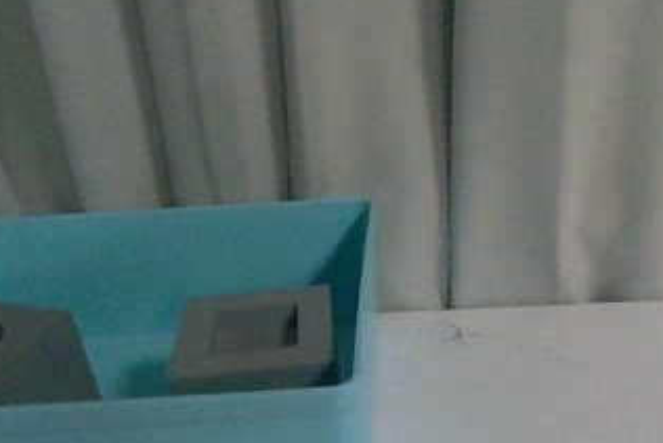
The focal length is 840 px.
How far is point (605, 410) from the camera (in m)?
0.55
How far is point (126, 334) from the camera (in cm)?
63.5
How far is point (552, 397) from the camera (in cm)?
56.0
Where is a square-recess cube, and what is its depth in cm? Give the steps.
Position in the image: (238, 341)
Edge pixels: (176, 346), (333, 335)
Size in pixels = sqrt((333 - 176)^2 + (346 - 335)^2) = 157 px
Actual size ≈ 8.8 cm
Distance = focal length * actual size / size in pixels = 840 * 8.8 / 157 = 47.1 cm
